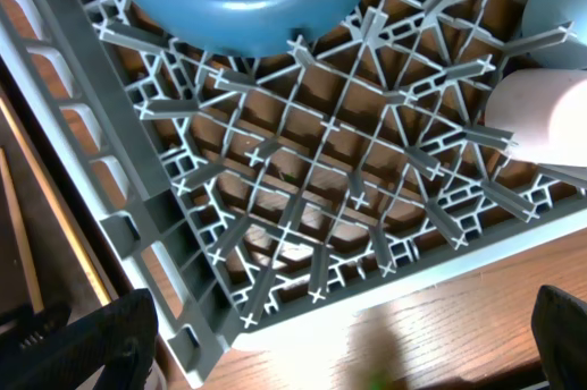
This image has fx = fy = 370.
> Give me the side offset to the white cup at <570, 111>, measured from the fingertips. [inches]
5.3 in right
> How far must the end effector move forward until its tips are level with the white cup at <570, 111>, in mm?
148 mm
